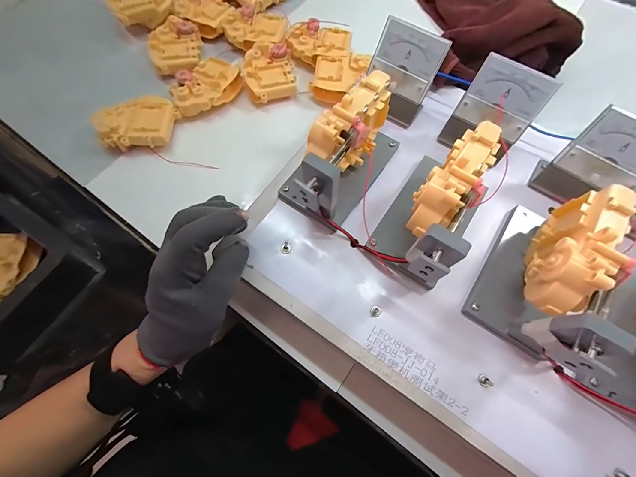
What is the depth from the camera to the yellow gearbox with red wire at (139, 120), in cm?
37.2
